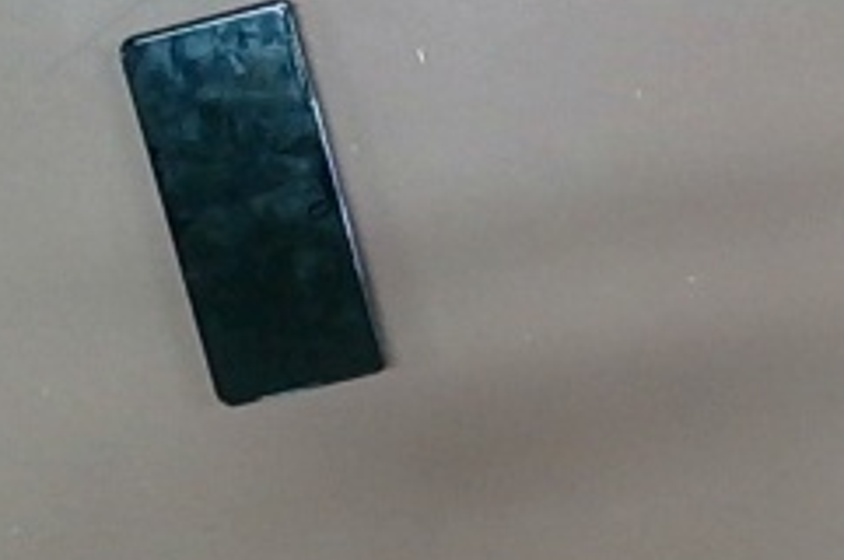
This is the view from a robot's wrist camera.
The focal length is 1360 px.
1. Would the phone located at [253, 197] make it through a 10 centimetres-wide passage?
Yes
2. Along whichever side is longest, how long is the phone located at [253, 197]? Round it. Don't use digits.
Sixteen centimetres
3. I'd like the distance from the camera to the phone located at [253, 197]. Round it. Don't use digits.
Fifty-five centimetres
